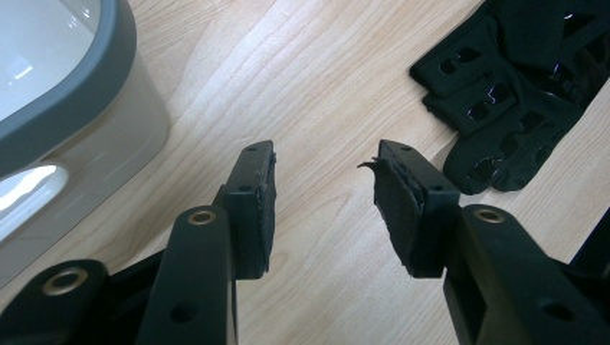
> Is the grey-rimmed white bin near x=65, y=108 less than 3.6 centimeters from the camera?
no
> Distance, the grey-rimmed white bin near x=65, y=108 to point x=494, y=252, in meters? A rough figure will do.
0.11 meters
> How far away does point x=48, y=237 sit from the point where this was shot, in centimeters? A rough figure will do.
14 centimeters
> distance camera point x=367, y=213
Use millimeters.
178 millimeters
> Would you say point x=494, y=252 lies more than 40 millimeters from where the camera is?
yes
